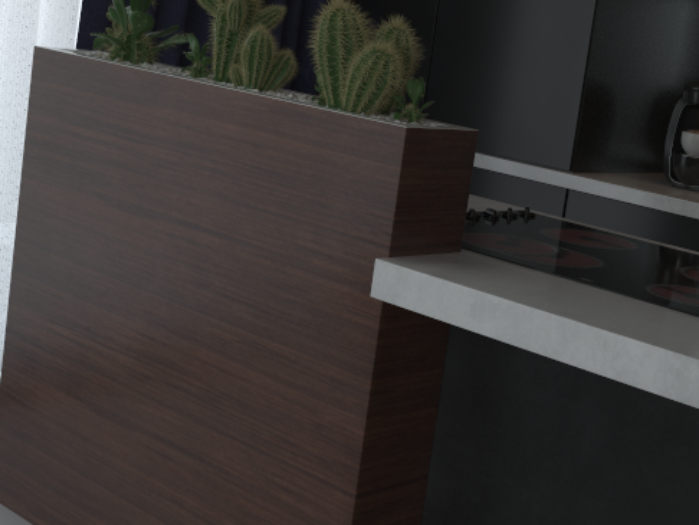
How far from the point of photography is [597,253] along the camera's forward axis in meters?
2.23

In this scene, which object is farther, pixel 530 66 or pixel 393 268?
pixel 530 66

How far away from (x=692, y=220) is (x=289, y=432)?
155 centimetres

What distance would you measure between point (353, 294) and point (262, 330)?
0.23 m

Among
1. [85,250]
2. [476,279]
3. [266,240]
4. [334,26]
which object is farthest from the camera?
[85,250]

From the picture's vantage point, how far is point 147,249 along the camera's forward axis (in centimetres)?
239

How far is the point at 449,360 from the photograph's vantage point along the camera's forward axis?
2120 millimetres

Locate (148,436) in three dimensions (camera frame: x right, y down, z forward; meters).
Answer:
(-0.37, 0.32, 2.41)

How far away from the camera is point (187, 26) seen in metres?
3.76

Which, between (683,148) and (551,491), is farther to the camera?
(683,148)

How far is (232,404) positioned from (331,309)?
0.30m

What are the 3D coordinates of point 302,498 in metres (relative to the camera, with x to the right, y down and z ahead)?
(-0.07, 0.39, 2.13)

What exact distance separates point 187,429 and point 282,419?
0.25m

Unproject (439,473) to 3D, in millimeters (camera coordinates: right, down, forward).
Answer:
(152, 353, 2150)

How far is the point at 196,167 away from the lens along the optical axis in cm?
228

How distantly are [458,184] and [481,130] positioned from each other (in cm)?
173

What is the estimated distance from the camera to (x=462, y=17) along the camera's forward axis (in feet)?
12.4

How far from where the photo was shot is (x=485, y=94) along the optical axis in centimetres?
373

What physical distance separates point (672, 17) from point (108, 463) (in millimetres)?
2195

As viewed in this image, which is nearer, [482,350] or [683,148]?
[482,350]

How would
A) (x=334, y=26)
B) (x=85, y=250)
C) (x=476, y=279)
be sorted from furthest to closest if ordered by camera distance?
(x=85, y=250) > (x=334, y=26) > (x=476, y=279)

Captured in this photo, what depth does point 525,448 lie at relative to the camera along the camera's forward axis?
2.02 metres

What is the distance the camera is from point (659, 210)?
3.34 meters
